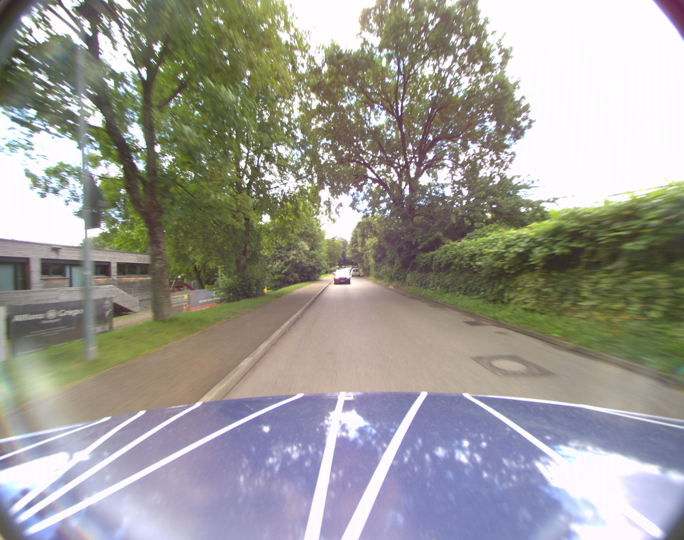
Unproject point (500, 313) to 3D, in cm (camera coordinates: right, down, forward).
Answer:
(458, 120, 702)

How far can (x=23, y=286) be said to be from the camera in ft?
40.0

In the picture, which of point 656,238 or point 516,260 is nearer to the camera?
point 656,238

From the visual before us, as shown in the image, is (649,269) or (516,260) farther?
(516,260)

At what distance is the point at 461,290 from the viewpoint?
9.93 meters

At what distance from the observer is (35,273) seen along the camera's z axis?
12482 mm

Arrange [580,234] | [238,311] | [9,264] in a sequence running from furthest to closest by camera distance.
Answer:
[9,264], [238,311], [580,234]

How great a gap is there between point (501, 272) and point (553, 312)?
6.23 feet

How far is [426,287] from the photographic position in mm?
13863

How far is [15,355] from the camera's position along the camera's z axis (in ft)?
26.3

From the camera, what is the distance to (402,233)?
650 inches

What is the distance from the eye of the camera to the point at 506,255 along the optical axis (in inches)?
265

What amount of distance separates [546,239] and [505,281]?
5.81 ft

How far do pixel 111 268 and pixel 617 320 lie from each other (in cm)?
2467

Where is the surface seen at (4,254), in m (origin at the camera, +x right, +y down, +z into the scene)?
(-15.99, -0.86, 11.33)

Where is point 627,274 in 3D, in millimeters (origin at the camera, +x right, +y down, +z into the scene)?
(4959, 37, 4192)

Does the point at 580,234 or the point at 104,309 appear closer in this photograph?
the point at 580,234

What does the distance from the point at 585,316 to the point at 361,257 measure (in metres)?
43.0

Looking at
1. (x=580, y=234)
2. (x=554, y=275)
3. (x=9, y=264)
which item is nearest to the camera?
(x=580, y=234)

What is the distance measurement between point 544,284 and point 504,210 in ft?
25.8

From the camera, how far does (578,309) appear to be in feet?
16.1

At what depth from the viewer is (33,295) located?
11.5 meters

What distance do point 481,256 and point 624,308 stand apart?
4.37m
